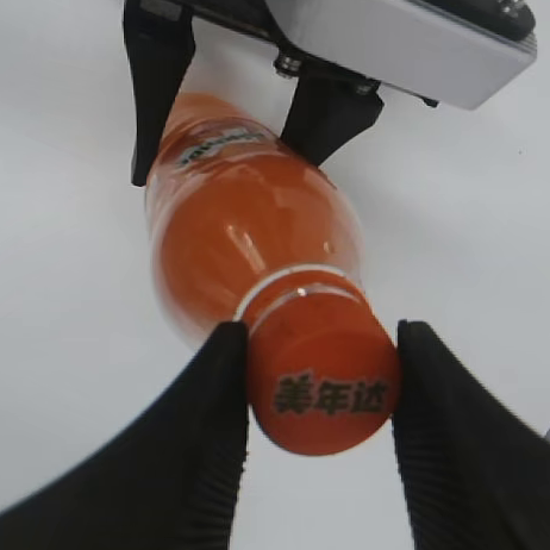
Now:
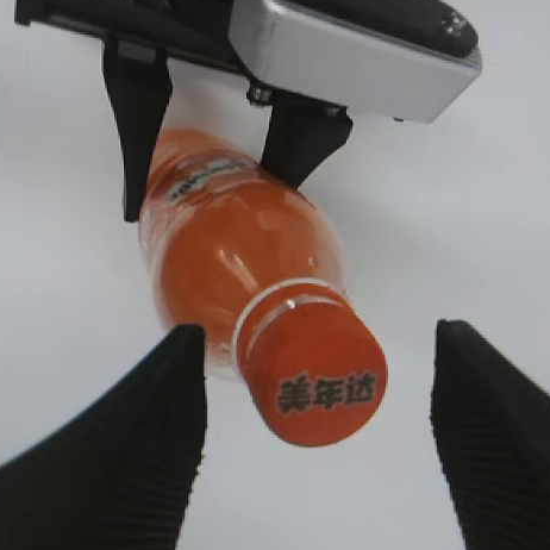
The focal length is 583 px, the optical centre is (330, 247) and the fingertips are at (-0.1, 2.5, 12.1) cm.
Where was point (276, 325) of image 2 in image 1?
[283, 314]
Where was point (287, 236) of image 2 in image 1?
[303, 216]
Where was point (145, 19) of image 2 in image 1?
out of view
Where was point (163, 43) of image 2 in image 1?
[190, 0]
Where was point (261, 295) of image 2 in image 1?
[268, 279]
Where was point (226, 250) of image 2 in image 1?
[236, 226]
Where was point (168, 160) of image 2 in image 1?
[182, 124]
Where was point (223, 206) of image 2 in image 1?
[237, 177]
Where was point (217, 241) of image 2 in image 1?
[226, 214]
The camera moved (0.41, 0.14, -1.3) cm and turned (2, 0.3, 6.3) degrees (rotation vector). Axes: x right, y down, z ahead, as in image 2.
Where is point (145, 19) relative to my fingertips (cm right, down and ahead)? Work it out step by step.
Match in image 1: out of view, so can't triangulate
Depth by eye ≈ 20.4 cm
Right of the camera = (x − centre x) × depth / focal length = (145 − 330) × 20.4 / 583 = -6.5 cm
Down from the camera = (y − centre y) × depth / focal length = (19 − 247) × 20.4 / 583 = -8.0 cm
Offset = (right, down, depth) − fingertips = (-6.5, -8.0, 20.4) − (-0.1, 2.5, 12.1) = (-6.4, -10.5, 8.3) cm
Between the fingers? no
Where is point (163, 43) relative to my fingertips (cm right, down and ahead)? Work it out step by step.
Match in image 1: (190, 0)
Lens distortion: small
With the camera's turn undone = (190, 0) rotated by (-2, -0.3, -6.3) degrees = (164, 40)
Shift in y = 40 − 43 = -3 px, too small to triangulate
Depth by eye ≈ 21.0 cm
Right of the camera = (x − centre x) × depth / focal length = (163 − 330) × 21.0 / 583 = -6.0 cm
Down from the camera = (y − centre y) × depth / focal length = (43 − 247) × 21.0 / 583 = -7.3 cm
Offset = (right, down, depth) − fingertips = (-6.0, -7.3, 21.0) − (-0.1, 2.5, 12.1) = (-5.9, -9.8, 8.9) cm
Between the fingers? no
